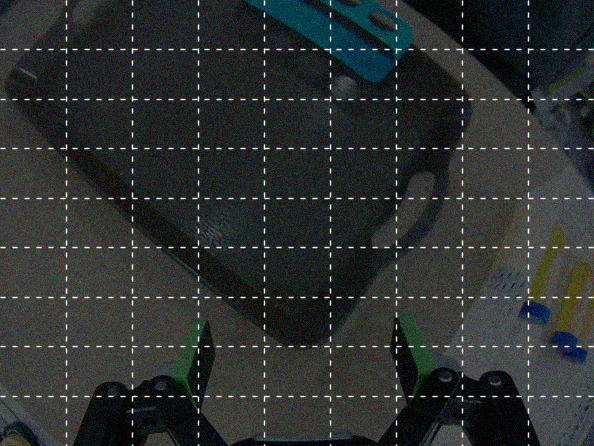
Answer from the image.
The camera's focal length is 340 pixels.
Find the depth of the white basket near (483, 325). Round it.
~25 centimetres
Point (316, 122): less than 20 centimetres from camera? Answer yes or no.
no
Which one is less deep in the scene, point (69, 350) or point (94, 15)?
point (69, 350)
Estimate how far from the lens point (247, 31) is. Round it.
~28 centimetres
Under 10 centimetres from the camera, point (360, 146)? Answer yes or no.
no
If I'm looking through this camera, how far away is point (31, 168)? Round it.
~24 centimetres
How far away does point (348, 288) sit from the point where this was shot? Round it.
~25 centimetres
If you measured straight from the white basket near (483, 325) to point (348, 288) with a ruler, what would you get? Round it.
~12 centimetres
